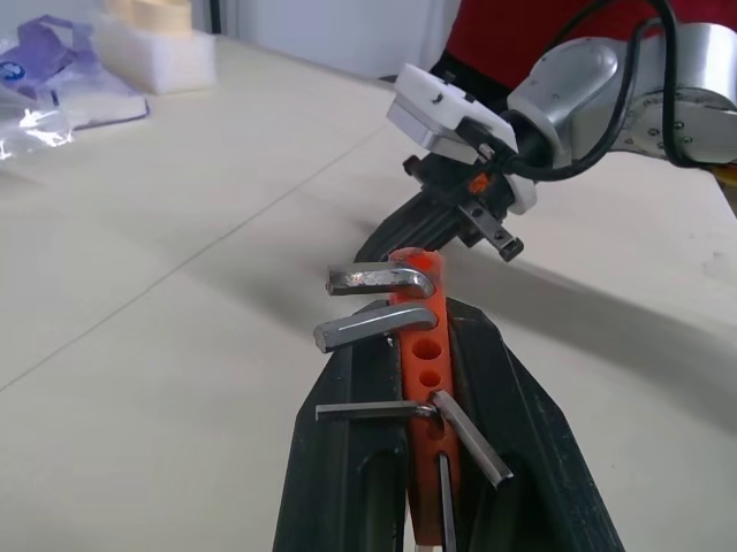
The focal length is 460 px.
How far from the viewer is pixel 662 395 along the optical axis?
0.250 metres

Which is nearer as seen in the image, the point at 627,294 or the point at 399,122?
the point at 399,122

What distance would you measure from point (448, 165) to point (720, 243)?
0.329m

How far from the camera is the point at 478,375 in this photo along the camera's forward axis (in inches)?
2.66

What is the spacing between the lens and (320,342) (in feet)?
0.233

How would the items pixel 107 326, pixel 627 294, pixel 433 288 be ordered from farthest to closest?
pixel 627 294 > pixel 107 326 > pixel 433 288

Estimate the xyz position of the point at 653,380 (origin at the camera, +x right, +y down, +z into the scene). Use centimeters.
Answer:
(16.3, 5.8, 25.9)

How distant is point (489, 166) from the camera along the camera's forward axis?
232 millimetres

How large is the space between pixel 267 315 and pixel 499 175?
0.479 feet

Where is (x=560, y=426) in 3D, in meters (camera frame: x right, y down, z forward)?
(0.026, 0.020, 0.061)

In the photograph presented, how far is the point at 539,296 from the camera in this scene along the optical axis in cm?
30.5

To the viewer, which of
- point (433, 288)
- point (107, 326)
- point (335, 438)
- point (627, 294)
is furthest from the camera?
point (627, 294)

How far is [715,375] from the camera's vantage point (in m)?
0.271

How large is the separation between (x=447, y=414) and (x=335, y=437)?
0.016 meters

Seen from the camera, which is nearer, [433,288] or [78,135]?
[433,288]

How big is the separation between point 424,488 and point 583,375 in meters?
0.220

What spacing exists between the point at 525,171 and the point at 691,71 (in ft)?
0.310

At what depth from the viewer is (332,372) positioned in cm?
6.8

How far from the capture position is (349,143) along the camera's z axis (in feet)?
1.516

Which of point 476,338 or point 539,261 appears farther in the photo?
point 539,261

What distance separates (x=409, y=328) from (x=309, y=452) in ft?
0.084

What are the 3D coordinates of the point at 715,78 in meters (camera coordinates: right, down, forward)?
(0.170, -0.099, 0.222)

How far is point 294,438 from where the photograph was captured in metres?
0.063
